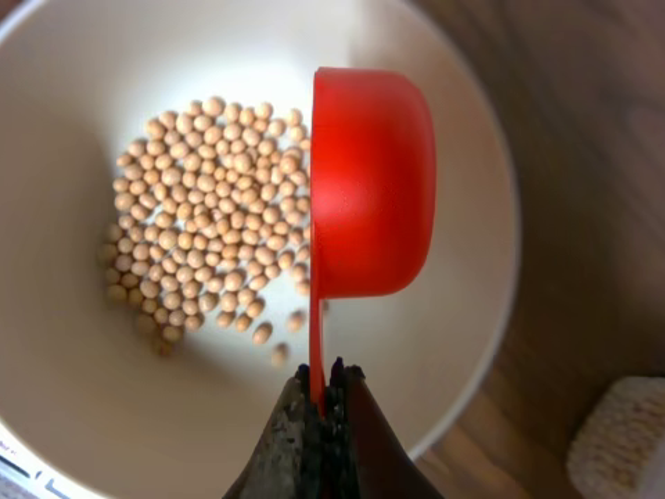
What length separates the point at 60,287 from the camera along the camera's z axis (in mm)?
149

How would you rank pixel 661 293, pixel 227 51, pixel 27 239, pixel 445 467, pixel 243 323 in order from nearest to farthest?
pixel 27 239, pixel 227 51, pixel 243 323, pixel 445 467, pixel 661 293

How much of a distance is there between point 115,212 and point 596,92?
28.4cm

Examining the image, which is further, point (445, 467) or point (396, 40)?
point (445, 467)

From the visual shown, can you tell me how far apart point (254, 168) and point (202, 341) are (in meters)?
0.07

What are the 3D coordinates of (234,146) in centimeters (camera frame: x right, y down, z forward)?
(-4.0, -4.2, 18.2)

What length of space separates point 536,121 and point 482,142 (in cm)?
14.9

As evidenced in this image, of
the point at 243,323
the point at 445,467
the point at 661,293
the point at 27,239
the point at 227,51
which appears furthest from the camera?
the point at 661,293

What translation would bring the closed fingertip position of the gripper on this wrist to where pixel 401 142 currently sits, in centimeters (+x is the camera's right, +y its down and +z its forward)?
(2.0, -5.8, 0.7)

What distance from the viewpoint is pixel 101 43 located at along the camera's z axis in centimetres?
13.1

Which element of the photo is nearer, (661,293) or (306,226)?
(306,226)

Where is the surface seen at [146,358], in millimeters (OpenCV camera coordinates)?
(-73, 42, 172)

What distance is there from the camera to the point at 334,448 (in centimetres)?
6.8

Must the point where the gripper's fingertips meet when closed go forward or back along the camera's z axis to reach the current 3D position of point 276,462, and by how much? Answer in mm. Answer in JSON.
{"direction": "back", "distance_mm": 30}

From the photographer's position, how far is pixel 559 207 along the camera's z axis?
0.909 ft

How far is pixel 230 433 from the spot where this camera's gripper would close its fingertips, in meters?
0.08

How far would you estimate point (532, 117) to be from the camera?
271 millimetres

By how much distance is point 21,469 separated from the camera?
190 mm

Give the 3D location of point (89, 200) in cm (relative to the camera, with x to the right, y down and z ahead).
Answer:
(-9.1, -1.8, 16.3)

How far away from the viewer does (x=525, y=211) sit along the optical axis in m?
0.27

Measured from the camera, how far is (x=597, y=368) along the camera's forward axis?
287 mm

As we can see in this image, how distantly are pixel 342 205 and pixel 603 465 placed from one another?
0.24 m

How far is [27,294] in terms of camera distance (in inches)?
5.26

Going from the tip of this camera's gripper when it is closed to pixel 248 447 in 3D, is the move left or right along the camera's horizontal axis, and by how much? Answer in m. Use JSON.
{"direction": "left", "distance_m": 0.024}

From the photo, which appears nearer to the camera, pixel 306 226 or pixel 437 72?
pixel 437 72

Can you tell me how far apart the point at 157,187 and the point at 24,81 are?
61 millimetres
